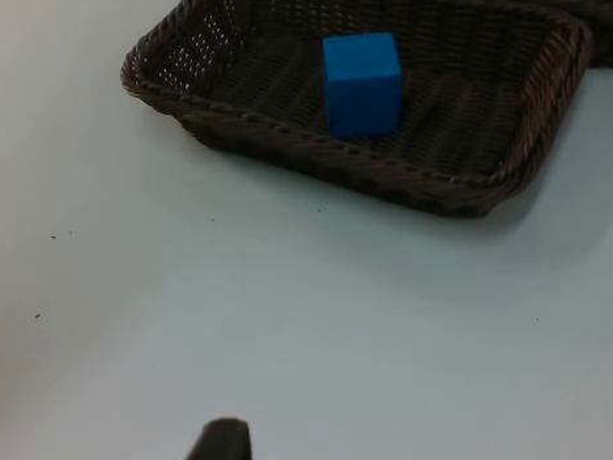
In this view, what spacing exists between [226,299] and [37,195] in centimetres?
17.4

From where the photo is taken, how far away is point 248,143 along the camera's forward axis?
545 millimetres

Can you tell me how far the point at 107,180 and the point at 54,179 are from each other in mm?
39

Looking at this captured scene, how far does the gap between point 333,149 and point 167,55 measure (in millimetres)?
167

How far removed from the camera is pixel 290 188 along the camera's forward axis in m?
0.554

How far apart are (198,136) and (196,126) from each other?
1.6 centimetres

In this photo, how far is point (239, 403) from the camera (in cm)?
44.0

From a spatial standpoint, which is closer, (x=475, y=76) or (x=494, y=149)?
(x=494, y=149)

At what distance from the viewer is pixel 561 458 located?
0.409 meters

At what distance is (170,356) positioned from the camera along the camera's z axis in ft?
1.522

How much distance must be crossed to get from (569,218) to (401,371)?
0.161 meters

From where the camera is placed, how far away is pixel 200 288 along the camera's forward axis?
498 mm

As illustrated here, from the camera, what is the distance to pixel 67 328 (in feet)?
1.582

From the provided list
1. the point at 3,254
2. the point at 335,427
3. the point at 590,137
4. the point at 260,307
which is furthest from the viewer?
the point at 590,137

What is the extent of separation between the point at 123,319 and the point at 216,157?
15.2 centimetres

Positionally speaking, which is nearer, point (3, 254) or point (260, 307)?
point (260, 307)

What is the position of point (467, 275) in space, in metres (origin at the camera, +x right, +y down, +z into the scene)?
(0.099, 0.028, 0.493)

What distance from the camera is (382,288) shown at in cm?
48.9

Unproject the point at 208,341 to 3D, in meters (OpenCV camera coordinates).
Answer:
(-0.058, 0.067, 0.470)

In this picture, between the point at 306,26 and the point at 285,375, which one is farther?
the point at 306,26

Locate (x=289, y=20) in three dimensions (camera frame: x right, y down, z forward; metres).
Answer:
(-0.014, -0.170, 0.652)

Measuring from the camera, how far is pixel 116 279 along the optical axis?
50.7cm

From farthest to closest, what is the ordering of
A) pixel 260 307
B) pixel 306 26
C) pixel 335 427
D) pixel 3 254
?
pixel 306 26 → pixel 3 254 → pixel 260 307 → pixel 335 427
